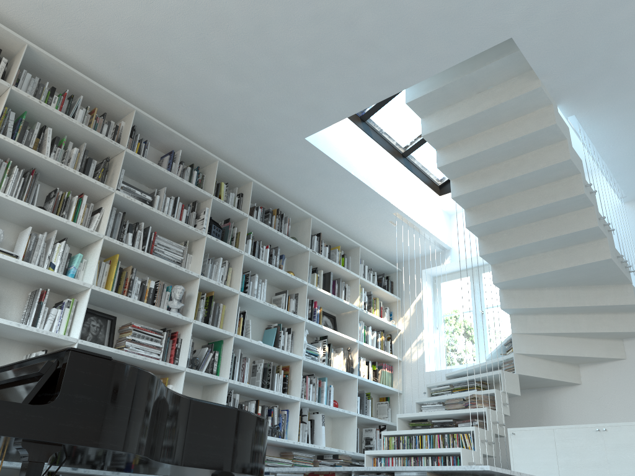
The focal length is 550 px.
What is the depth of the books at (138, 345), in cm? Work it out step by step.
Edges: (115, 344), (161, 348)
Actual span: about 33.6 cm
Apparent span = sqrt((161 - 115)^2 + (348 - 344)^2) = 46 px
Depth = focal length * actual span / apparent span = 550 * 33.6 / 46 = 401.7 cm
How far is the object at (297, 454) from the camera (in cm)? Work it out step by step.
Edges: (280, 453), (314, 455)
Actual span: about 31.2 cm
Apparent span = sqrt((314 - 280)^2 + (455 - 453)^2) = 34 px
Depth = focal length * actual span / apparent span = 550 * 31.2 / 34 = 504.7 cm
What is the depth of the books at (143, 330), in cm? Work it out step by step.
Edges: (119, 328), (163, 331)
Actual span: about 32.2 cm
Apparent span = sqrt((163 - 119)^2 + (331 - 328)^2) = 44 px
Depth = focal length * actual span / apparent span = 550 * 32.2 / 44 = 402.5 cm
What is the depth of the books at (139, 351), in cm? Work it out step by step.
Edges: (122, 347), (158, 356)
Actual span: about 27.3 cm
Apparent span = sqrt((158 - 122)^2 + (356 - 347)^2) = 37 px
Depth = focal length * actual span / apparent span = 550 * 27.3 / 37 = 405.8 cm
